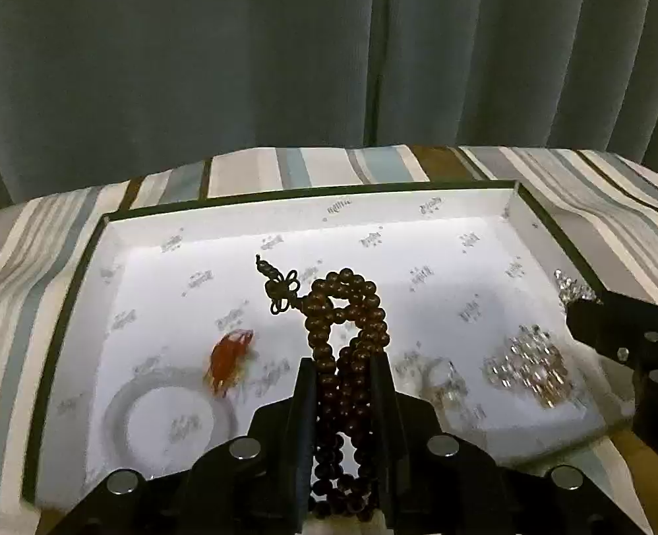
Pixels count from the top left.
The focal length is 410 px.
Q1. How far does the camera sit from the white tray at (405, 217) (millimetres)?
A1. 308 millimetres.

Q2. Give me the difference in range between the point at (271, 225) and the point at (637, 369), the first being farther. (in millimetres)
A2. 203 millimetres.

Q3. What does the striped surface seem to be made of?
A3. Woven fabric.

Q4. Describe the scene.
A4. A black gripper holds a strand of dark brown beads over a shallow white tray with a dark green rim. In the tray are a pale ring, a small reddish-orange item and some shiny jewelry-like pieces. The tray rests on striped fabric in front of a grey curtain.

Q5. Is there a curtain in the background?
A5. Yes, a dark grey curtain hangs in the background.

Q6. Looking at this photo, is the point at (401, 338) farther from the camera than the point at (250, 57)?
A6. No.

